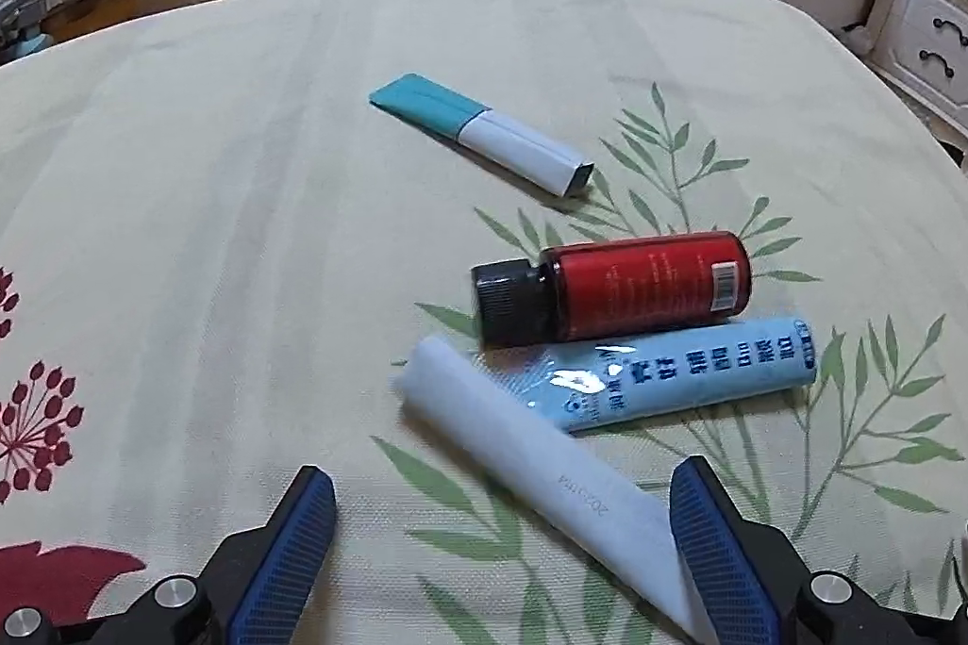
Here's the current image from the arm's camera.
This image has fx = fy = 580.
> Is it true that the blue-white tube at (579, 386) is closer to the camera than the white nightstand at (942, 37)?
Yes.
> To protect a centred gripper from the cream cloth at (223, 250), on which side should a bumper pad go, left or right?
Left.
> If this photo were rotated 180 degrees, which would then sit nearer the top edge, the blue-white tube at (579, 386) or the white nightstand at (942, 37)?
The blue-white tube.
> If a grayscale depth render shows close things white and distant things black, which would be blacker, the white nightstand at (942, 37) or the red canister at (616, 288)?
The white nightstand.
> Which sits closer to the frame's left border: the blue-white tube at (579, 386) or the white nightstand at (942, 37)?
The blue-white tube.
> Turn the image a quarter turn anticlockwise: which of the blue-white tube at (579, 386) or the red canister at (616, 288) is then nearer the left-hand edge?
The red canister.
